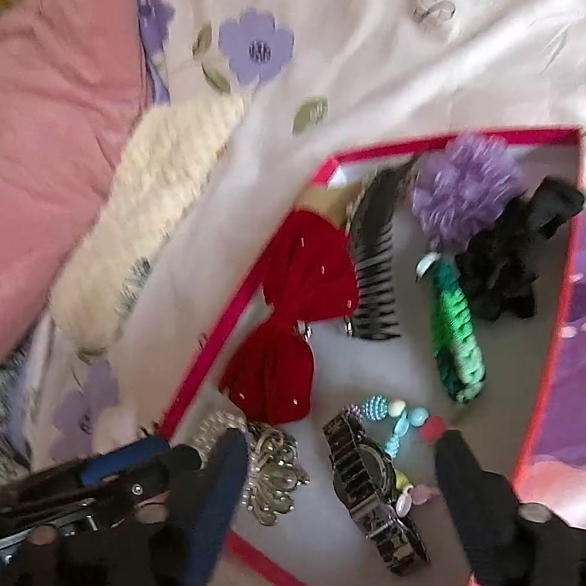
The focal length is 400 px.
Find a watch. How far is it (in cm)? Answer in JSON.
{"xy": [363, 471], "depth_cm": 16.0}
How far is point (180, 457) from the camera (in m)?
0.175
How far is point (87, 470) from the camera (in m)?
0.185
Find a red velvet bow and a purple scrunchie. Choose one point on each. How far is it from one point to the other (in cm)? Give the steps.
Red velvet bow: pixel (310, 283), depth ≈ 21.6 cm
Purple scrunchie: pixel (463, 187), depth ≈ 20.5 cm
Difference in the image plane ≈ 10.2 cm
Depth difference = 21.6 - 20.5 = 1.1 cm
Straight-line distance = √(difference in the image plane² + depth difference²) = √(10.2² + 1.1²) = 10.3 cm
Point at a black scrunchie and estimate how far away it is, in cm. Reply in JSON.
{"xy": [498, 262], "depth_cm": 17.2}
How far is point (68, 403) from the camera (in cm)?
40.6
